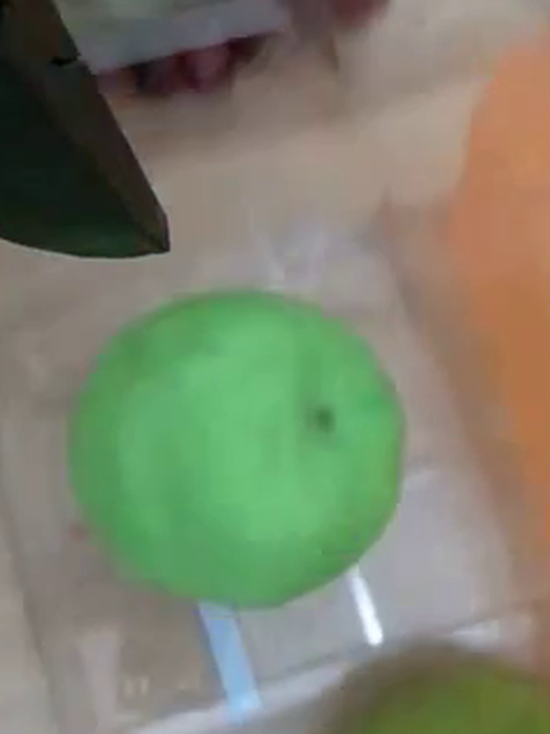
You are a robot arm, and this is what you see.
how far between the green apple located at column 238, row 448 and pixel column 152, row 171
about 130 millimeters
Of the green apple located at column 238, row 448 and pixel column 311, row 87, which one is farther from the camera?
pixel column 311, row 87
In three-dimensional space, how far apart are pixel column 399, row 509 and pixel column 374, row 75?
about 146 millimeters
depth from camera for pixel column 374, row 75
about 266 millimeters
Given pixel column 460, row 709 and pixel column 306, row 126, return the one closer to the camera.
pixel column 460, row 709
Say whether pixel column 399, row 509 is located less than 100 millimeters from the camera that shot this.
no
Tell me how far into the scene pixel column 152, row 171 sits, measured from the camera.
about 257 millimeters
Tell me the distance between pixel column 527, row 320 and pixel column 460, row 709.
about 125 millimeters
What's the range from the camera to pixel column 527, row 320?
about 251 millimeters
